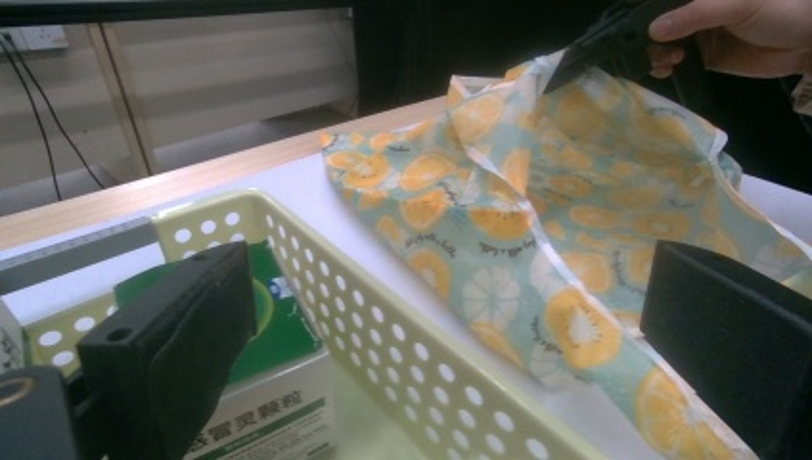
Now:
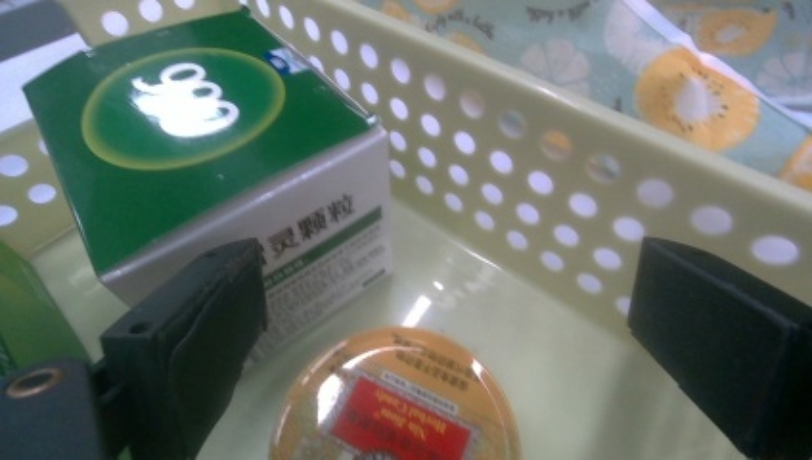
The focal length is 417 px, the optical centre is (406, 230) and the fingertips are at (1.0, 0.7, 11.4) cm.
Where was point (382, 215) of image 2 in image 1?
[324, 403]
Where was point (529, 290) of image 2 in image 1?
out of view
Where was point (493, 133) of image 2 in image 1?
[412, 353]
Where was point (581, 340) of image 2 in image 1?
out of view
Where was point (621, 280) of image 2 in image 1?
out of view
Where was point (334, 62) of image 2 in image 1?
[320, 278]
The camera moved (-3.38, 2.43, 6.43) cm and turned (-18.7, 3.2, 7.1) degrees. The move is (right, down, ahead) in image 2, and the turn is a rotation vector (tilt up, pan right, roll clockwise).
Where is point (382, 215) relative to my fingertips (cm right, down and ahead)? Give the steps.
Match in image 1: (324, 403)
Lens distortion: small
Without the rotation = (324, 403) rotated by (18.7, -3.2, -7.1) degrees = (319, 269)
Parallax in x = 319 - 382 = -63 px
Pixels from centre = 319 - 406 = -87 px
Depth = (focal length × move right - pixels from centre × move ahead) / parallax = (417 × (-3.38) - (-87) × 6.43) / (-63) = (-1409.46 - (-559.41)) / (-63) = -850.05 / (-63) = 13.5 cm
Right of the camera = (x - centre x) × depth / focal length = (382 - 406) × 13.5 / 417 = -0.8 cm
Down from the camera = (y - centre y) × depth / focal length = (215 - 230) × 13.5 / 417 = -0.5 cm
From the fingertips = (right, down, depth) - fingertips = (-0.8, -0.5, 13.5) - (1.0, 0.7, 11.4) = (-1.8, -1.2, 2.1) cm
Would the fingertips close on that exact spot? no
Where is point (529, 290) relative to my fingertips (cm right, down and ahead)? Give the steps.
Match in image 1: out of view, so can't triangulate
Depth by eye ≈ 16.9 cm
Right of the camera = (x - centre x) × depth / focal length = (529 - 406) × 16.9 / 417 = 5.0 cm
Down from the camera = (y - centre y) × depth / focal length = (290 - 230) × 16.9 / 417 = 2.4 cm
From the fingertips = (right, down, depth) - fingertips = (5.0, 2.4, 16.9) - (1.0, 0.7, 11.4) = (4.0, 1.7, 5.5) cm
Would the fingertips close on that exact spot? no
